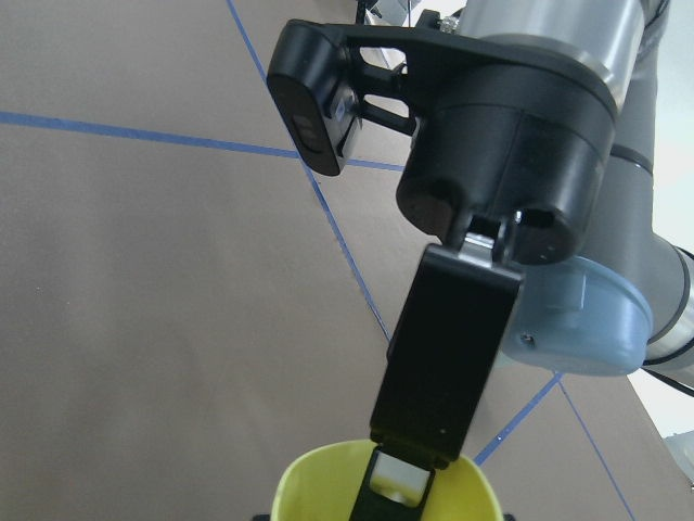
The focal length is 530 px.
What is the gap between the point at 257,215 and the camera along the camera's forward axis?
50.3 cm

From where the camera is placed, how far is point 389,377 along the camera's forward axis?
0.162m

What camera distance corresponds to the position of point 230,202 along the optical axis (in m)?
0.485

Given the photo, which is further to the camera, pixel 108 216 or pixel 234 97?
pixel 234 97

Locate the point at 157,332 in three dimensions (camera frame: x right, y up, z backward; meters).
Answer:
(-0.164, -0.051, -0.373)

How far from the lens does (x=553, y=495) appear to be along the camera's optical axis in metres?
0.623

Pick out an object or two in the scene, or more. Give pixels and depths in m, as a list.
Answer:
- cup (313,483): 0.180 m

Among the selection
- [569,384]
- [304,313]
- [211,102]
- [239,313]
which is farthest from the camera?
[569,384]

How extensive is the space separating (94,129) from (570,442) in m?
0.666

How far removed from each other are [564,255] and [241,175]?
387 millimetres

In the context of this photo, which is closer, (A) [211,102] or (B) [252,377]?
(B) [252,377]

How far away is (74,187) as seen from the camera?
38.2cm

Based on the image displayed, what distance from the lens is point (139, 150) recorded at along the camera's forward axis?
44.0 centimetres

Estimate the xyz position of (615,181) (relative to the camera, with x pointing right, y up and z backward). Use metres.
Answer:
(0.106, 0.037, -0.247)

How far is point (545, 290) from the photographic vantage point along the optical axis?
9.44 inches

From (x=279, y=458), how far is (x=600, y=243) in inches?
11.04

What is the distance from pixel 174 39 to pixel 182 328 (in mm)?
324

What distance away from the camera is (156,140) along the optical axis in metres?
0.459
